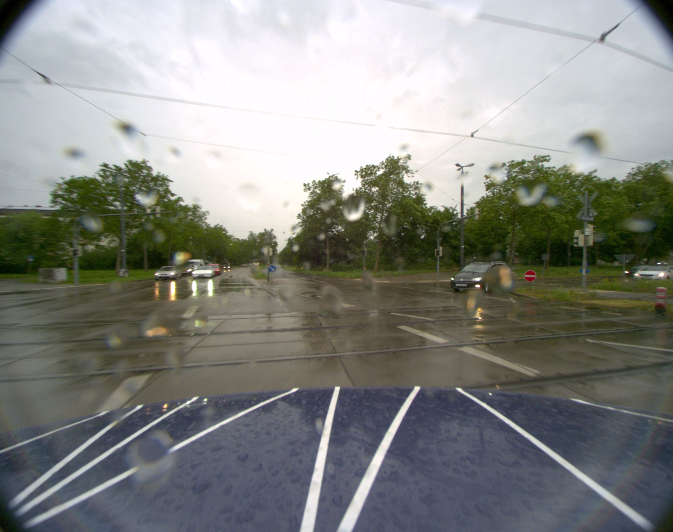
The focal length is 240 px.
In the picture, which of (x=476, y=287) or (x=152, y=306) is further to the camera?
(x=476, y=287)

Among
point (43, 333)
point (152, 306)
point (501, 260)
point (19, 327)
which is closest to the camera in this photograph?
point (43, 333)

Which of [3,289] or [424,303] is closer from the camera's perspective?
[424,303]

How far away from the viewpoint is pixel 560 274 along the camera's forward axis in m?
27.5

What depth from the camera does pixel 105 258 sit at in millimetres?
46693

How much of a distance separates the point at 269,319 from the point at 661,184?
55.7 m

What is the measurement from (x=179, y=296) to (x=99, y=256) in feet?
162

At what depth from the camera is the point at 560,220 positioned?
22.9 metres

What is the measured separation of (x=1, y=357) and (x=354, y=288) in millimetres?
13616

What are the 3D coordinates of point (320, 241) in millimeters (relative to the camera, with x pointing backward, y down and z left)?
(-45261, -5123, 3243)

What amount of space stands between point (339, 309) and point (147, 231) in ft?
119

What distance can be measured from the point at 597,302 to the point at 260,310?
13.8m

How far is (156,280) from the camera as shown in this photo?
23.8 m

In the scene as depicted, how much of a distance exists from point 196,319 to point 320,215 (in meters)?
30.8

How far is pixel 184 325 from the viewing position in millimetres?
6536

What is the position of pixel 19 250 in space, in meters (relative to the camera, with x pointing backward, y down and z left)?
(-32.36, -2.54, 43.62)

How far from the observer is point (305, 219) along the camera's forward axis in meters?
33.9

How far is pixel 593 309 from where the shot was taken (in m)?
8.69

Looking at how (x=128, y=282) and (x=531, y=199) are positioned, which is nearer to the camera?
(x=128, y=282)

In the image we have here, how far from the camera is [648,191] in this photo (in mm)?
34652

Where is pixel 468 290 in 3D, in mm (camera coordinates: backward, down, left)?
(-13096, 1194, -7222)

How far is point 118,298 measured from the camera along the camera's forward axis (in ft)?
36.8

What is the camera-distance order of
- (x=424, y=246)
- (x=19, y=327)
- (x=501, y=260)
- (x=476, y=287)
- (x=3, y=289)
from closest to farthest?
(x=19, y=327) → (x=476, y=287) → (x=3, y=289) → (x=424, y=246) → (x=501, y=260)
